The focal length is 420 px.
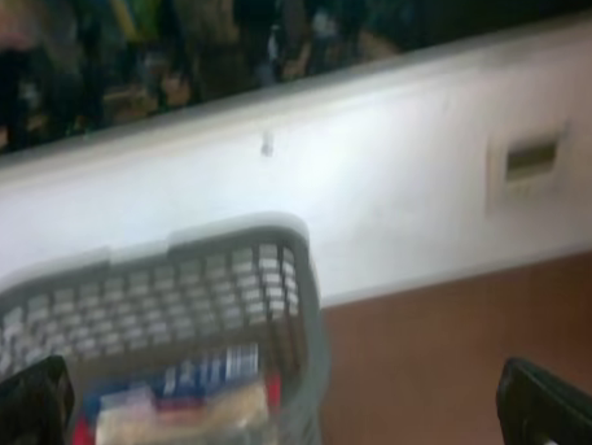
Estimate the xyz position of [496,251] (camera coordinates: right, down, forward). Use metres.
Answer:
(0.365, 0.052, 0.770)

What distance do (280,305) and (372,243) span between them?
230 mm

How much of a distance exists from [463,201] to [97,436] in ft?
2.130

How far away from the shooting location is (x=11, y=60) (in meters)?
0.568

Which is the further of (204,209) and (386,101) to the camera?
(204,209)

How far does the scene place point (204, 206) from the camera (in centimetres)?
68.0

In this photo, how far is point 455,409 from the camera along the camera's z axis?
577 millimetres

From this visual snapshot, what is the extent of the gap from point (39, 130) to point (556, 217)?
0.860 metres

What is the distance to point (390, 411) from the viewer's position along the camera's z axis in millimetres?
595

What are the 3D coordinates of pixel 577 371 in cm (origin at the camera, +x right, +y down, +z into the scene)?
(39.1, 20.7, 58.8)

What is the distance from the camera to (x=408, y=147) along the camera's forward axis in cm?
65.5

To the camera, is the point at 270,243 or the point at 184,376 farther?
the point at 184,376

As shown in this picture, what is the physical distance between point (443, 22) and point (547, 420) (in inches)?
24.02

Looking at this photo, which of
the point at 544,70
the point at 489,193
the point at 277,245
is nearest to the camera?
the point at 277,245

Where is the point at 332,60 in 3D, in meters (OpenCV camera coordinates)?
(0.051, -0.228, 0.593)

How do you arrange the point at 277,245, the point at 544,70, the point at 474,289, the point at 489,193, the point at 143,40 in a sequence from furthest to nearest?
the point at 474,289 > the point at 489,193 > the point at 544,70 > the point at 143,40 > the point at 277,245

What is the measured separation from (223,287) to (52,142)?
34.7 cm

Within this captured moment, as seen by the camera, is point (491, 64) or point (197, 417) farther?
point (491, 64)

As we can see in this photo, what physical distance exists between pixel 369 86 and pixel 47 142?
0.488 meters

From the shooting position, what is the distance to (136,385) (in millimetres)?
592

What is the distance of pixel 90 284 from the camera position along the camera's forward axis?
552 mm

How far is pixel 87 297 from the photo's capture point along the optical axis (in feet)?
1.838

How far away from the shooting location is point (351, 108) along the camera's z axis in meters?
0.617
